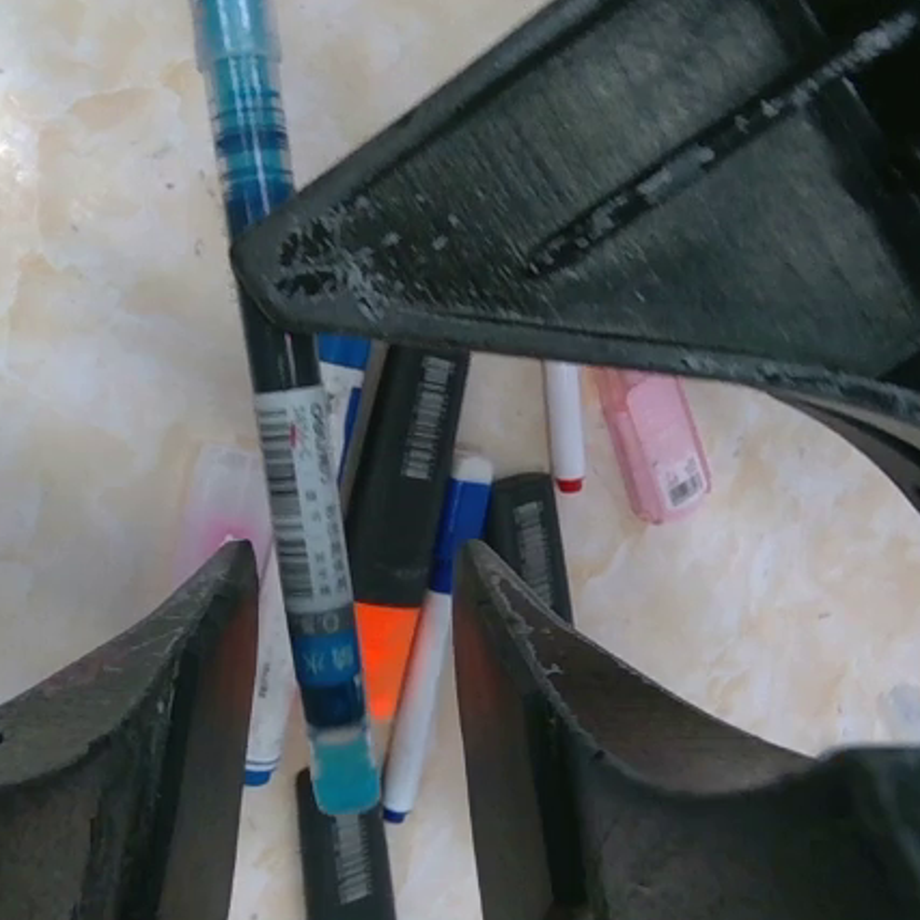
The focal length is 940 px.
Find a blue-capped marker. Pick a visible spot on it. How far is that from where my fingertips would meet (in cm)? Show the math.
Where the fingertips would meet: pixel (355, 570), depth ≈ 14.9 cm
Blue-capped marker: pixel (470, 479), depth ≈ 26.0 cm
Forward = object depth − fingertip depth = 26.0 − 14.9 = 11.1 cm
Right of the fingertips ≈ 2.9 cm
Down from the fingertips ≈ -1.0 cm
Distance = √(forward² + right² + down²) = √(11.1² + 2.9² + (-1.0)²) = 11.5 cm
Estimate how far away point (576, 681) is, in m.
0.091
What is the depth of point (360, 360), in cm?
23.7
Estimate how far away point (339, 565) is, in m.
0.126
